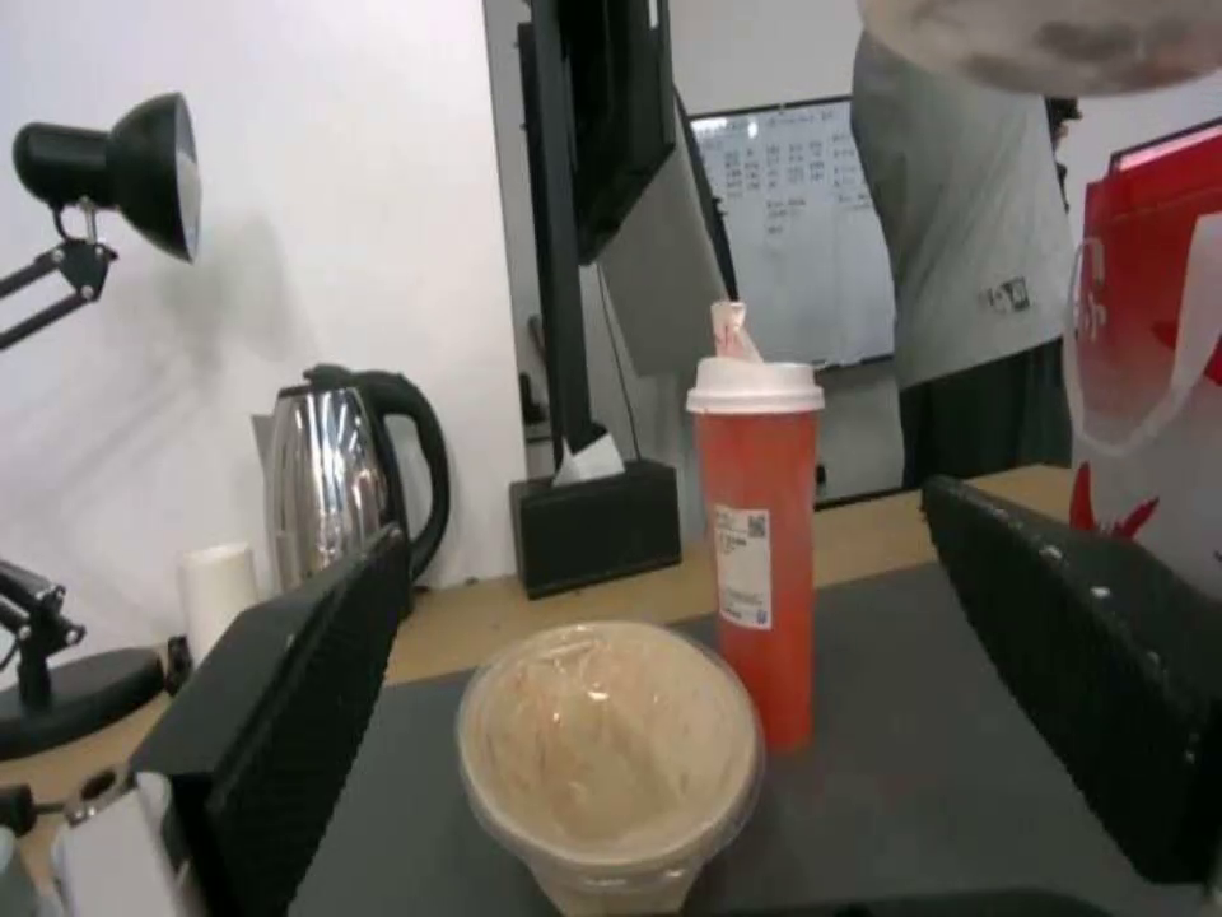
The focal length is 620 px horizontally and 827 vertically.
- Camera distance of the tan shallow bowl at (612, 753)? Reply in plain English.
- The camera is separated from the tan shallow bowl at (612, 753) by 37.5 cm.
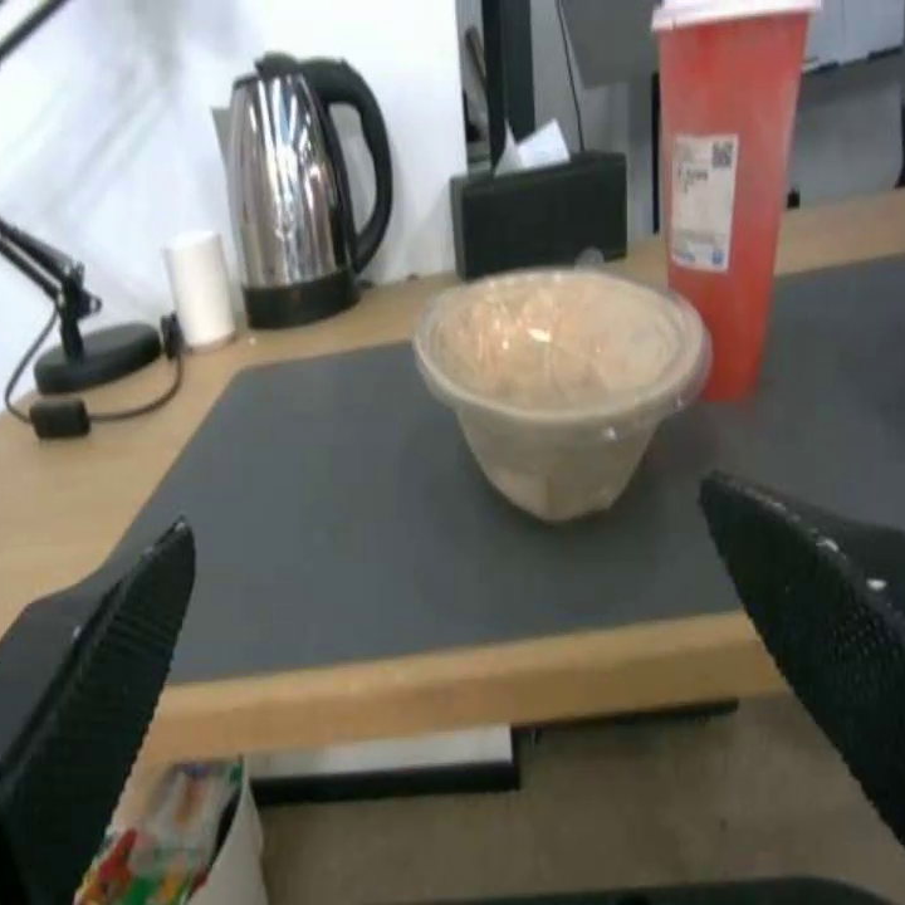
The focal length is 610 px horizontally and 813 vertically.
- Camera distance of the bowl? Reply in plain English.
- The camera is separated from the bowl by 39.9 cm.
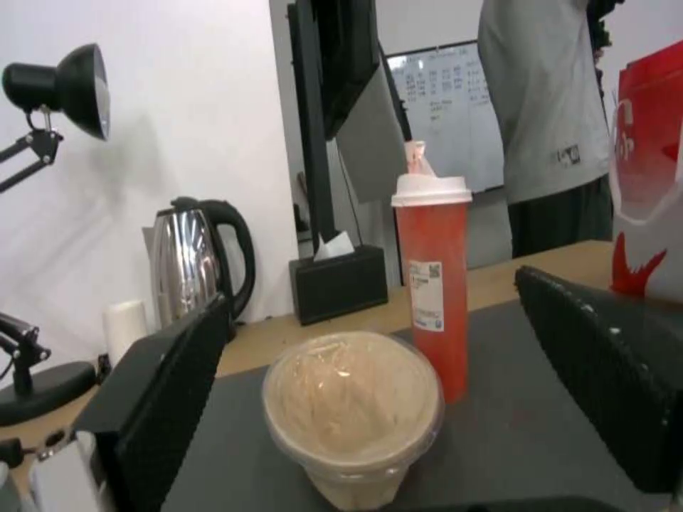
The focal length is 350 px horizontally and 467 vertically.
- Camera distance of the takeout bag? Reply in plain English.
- The camera is separated from the takeout bag by 48.9 cm.
